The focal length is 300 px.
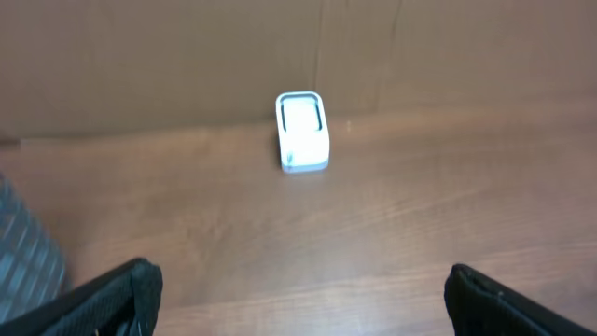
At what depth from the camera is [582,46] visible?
663 mm

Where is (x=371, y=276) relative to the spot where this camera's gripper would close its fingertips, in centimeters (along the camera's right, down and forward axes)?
(10.6, 12.2, 34.4)

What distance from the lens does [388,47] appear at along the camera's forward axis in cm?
59.6

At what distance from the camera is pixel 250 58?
0.57 metres

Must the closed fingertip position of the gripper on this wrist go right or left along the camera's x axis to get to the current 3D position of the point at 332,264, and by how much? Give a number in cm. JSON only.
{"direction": "right", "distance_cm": 5.0}

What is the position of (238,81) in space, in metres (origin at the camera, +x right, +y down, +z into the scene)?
(-0.123, -0.175, 0.605)

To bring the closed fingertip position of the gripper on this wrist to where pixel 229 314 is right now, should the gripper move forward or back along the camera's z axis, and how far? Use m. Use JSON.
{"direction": "forward", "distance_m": 0.306}

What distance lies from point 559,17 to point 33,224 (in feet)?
3.07

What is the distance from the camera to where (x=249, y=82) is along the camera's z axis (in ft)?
2.00

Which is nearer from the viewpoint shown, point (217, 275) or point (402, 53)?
point (217, 275)

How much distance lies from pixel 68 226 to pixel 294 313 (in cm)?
38.7

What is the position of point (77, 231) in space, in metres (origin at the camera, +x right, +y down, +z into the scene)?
(-0.354, 0.098, 0.478)

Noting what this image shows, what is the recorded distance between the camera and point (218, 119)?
66.5 centimetres

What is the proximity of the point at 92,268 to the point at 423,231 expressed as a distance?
50.9 cm

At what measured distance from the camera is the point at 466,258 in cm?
46.1

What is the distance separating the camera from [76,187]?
53.6cm

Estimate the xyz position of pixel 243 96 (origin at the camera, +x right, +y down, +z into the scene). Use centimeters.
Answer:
(-11.6, -15.2, 63.2)

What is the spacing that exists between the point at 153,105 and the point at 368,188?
1.515ft

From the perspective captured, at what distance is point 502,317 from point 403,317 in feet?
1.25

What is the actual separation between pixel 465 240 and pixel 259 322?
34.1 cm

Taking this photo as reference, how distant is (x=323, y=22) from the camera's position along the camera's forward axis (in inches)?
21.36

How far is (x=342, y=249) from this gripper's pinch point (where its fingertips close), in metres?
0.39

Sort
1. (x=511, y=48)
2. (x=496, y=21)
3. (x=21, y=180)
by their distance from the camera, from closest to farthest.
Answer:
(x=21, y=180) → (x=496, y=21) → (x=511, y=48)

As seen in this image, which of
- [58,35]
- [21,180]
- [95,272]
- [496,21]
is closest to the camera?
[95,272]

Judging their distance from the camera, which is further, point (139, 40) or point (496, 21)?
point (496, 21)

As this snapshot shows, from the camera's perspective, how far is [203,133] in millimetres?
639

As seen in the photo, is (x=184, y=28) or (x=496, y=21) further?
(x=496, y=21)
